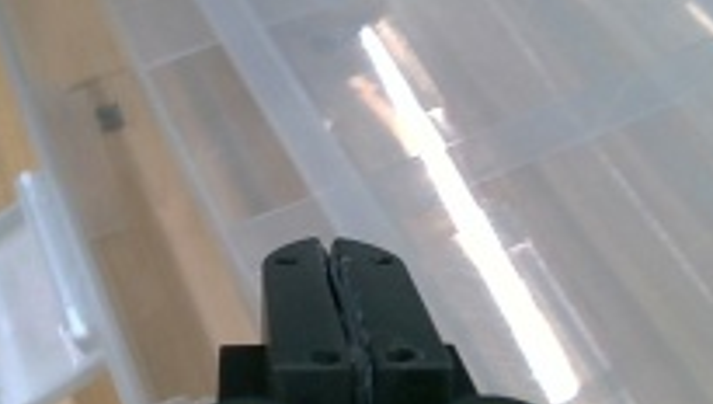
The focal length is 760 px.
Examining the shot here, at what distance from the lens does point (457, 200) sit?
252mm

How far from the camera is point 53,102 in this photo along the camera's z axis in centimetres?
26.6

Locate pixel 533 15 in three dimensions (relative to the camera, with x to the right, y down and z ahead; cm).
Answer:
(6.4, -6.8, 29.3)

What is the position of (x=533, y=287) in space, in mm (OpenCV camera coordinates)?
(54, 27, 240)

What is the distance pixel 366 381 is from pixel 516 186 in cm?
18.7

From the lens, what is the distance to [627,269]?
24.5 cm

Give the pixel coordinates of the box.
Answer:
(189, 179)

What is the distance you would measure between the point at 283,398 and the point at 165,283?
0.246 m

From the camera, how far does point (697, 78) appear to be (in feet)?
0.916

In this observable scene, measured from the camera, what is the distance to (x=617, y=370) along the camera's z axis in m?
0.231

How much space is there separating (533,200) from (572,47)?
6.6 centimetres

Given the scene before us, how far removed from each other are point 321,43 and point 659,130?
0.387 feet

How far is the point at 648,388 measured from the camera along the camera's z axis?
0.751 ft

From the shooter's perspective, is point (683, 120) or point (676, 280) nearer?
point (676, 280)

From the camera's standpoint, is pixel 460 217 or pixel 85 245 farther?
pixel 460 217

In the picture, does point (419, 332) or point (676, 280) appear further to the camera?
point (676, 280)

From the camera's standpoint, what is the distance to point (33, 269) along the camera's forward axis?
24.2cm

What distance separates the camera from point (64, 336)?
0.736 feet
